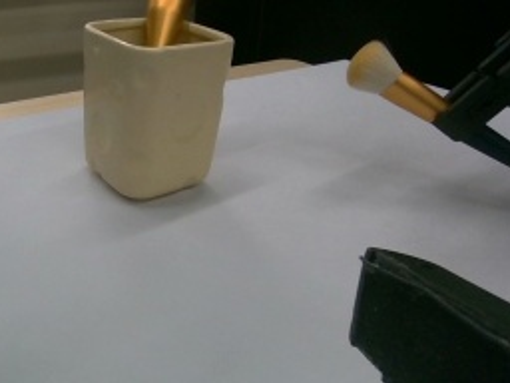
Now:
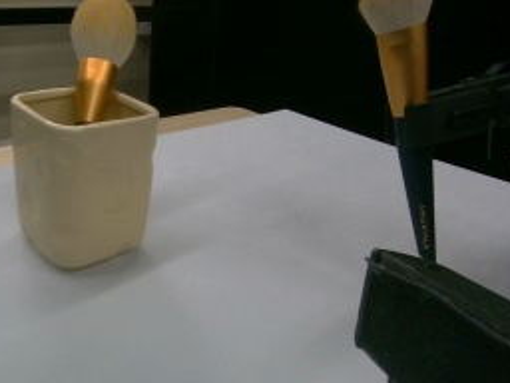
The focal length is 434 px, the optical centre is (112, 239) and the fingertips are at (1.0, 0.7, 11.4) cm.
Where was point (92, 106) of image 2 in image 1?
[164, 35]
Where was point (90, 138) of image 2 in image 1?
[168, 61]
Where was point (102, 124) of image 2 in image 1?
[181, 46]
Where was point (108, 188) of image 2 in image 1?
[181, 115]
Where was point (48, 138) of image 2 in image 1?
[126, 62]
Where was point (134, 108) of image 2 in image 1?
[206, 37]
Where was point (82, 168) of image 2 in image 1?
[159, 92]
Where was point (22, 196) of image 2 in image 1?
[91, 128]
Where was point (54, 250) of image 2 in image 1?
[123, 179]
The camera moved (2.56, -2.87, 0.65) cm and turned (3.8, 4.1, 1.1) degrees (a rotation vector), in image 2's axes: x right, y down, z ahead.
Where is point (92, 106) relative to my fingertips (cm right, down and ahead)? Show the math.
In image 1: (164, 35)
Lens distortion: small
With the camera's turn undone = (164, 35) rotated by (-3.8, -4.1, -1.1) degrees = (128, 70)
Parallax in x = 128 - 92 = 36 px
Pixels from centre = 128 - 112 = 16 px
Depth = (focal length * move right - pixels from centre * move ahead) / parallax = (434 * 2.56 - 16 * 0.65) / 36 = (1111.04 - 10.4) / 36 = 1100.64 / 36 = 30.6 cm
Right of the camera = (x - centre x) * depth / focal length = (92 - 112) * 30.6 / 434 = -1.4 cm
Down from the camera = (y - centre y) * depth / focal length = (106 - 239) * 30.6 / 434 = -9.4 cm
Offset = (right, down, depth) - fingertips = (-1.4, -9.4, 30.6) - (1.0, 0.7, 11.4) = (-2.4, -10.1, 19.2) cm
Between the fingers? no
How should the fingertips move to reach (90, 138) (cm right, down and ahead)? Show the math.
In image 1: (168, 61)
Lens distortion: small
With the camera's turn undone = (168, 61) rotated by (-3.8, -4.1, -1.1) degrees = (133, 94)
Parallax in y = 94 - 138 = -44 px
Pixels from centre = 94 - 239 = -145 px
Depth = (focal length * move down - pixels from centre * move ahead) / parallax = (434 * (-2.87) - (-145) * 0.65) / (-44) = (-1245.58 - (-94.25)) / (-44) = -1151.33 / (-44) = 26.2 cm
Right of the camera = (x - centre x) * depth / focal length = (90 - 112) * 26.2 / 434 = -1.3 cm
Down from the camera = (y - centre y) * depth / focal length = (138 - 239) * 26.2 / 434 = -6.1 cm
Offset = (right, down, depth) - fingertips = (-1.3, -6.1, 26.2) - (1.0, 0.7, 11.4) = (-2.3, -6.8, 14.8) cm
Between the fingers? no
